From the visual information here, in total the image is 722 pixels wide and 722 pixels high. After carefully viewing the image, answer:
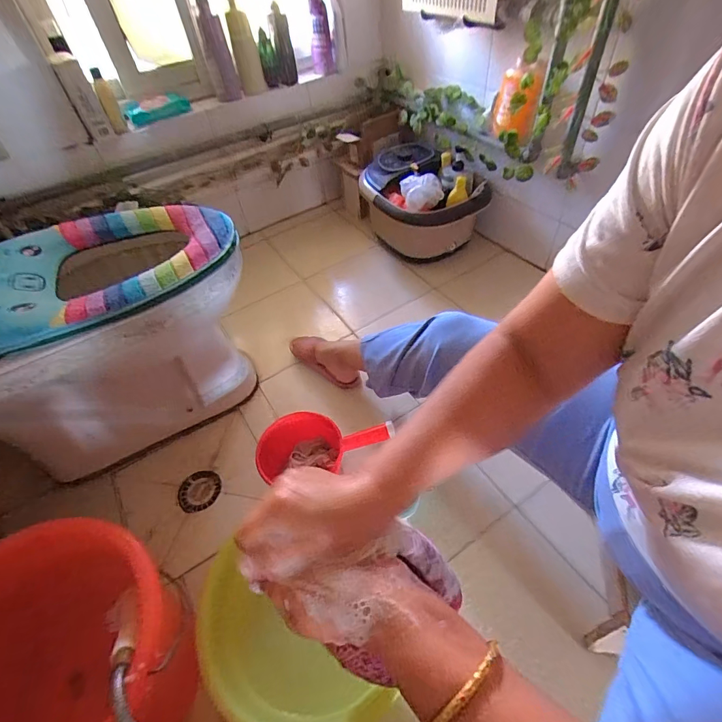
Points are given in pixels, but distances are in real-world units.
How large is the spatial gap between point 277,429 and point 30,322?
0.448 m

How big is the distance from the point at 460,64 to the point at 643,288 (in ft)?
3.476

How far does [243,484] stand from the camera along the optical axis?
2.786ft

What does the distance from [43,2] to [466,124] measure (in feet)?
4.291

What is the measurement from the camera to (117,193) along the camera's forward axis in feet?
3.808

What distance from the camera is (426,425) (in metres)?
0.339

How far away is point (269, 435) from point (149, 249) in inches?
18.74

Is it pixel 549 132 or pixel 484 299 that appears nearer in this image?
pixel 549 132

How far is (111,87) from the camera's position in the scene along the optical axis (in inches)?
45.57

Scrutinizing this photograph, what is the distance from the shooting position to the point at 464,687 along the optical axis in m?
0.219

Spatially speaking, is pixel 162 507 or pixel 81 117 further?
pixel 81 117

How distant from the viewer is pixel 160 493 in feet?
2.832

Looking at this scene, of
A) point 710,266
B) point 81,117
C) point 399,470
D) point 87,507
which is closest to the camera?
point 710,266

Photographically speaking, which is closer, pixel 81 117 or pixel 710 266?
pixel 710 266

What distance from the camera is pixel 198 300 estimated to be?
701 millimetres

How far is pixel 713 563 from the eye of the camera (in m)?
0.205

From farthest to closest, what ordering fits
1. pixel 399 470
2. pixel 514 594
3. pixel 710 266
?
pixel 514 594, pixel 399 470, pixel 710 266

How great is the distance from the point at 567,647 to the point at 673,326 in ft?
2.020

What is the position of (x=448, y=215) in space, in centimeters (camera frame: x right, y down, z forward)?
(24.5, -40.5, 110.8)

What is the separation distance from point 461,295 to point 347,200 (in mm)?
609

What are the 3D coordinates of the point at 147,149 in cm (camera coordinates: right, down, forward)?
(-64.2, -63.8, 119.8)

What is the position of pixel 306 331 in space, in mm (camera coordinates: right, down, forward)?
(-167, -91, 1215)

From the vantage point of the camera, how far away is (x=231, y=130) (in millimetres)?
1312
